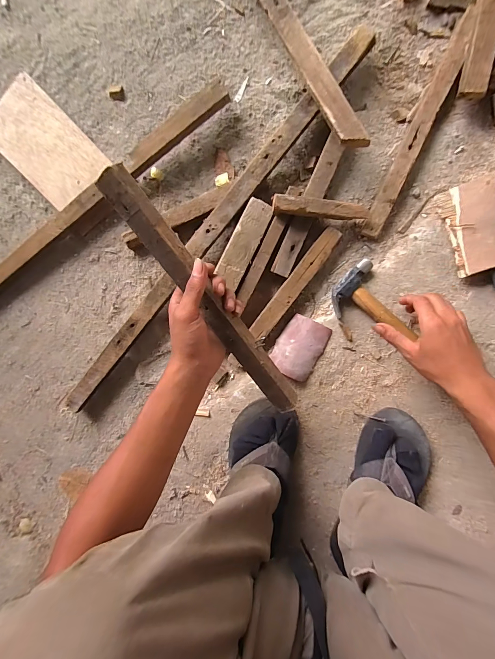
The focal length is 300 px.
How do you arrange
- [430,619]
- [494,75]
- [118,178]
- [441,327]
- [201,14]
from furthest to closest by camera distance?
1. [201,14]
2. [494,75]
3. [441,327]
4. [118,178]
5. [430,619]

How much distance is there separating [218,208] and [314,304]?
221 mm

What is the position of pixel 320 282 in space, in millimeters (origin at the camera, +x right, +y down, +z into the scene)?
(123, -79, 509)

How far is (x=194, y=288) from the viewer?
317 millimetres

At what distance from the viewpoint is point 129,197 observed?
0.993ft

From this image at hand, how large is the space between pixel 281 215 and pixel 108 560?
18.20 inches

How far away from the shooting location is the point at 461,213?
440 mm

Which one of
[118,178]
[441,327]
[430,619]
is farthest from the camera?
[441,327]

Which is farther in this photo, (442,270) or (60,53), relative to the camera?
(60,53)

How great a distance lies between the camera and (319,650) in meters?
0.315

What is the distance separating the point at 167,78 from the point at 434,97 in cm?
42.3

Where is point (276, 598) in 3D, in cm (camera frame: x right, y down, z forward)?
(3.0, 28.5, 32.0)

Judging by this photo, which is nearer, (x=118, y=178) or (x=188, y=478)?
(x=118, y=178)

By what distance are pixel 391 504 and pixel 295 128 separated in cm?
52.1

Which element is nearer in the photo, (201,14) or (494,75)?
(494,75)

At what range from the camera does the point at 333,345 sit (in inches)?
19.43

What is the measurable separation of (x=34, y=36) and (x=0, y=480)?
32.95 inches

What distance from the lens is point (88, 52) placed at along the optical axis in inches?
20.88

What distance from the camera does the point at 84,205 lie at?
1.680 ft

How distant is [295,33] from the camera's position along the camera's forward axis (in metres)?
0.428

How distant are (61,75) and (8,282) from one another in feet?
1.259

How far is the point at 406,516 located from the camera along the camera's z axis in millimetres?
313

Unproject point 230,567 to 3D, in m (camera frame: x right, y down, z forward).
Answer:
(-0.015, 0.208, 0.264)
